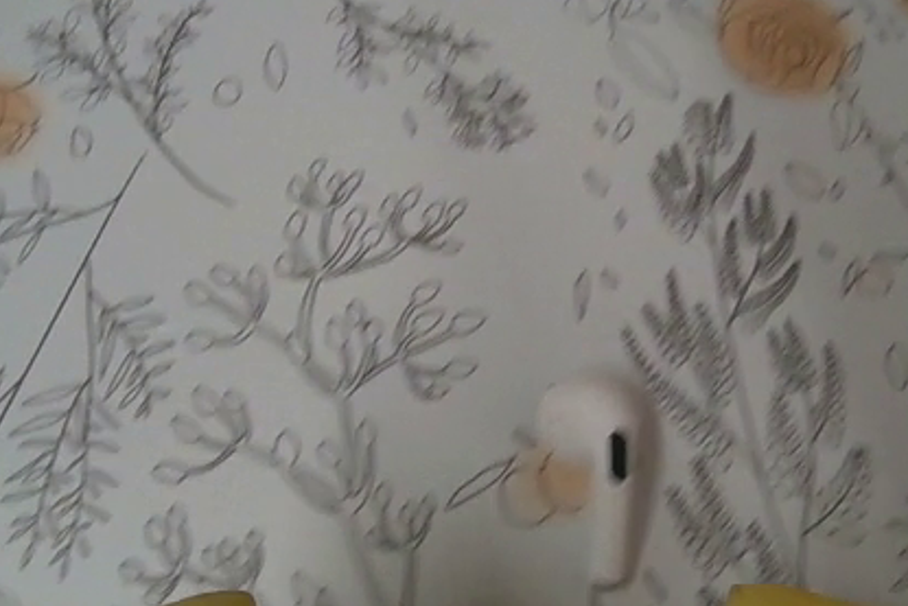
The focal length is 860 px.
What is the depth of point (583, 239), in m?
0.160
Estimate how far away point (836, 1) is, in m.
0.184
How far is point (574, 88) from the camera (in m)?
0.174
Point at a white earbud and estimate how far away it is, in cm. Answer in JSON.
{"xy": [591, 414], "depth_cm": 14.6}
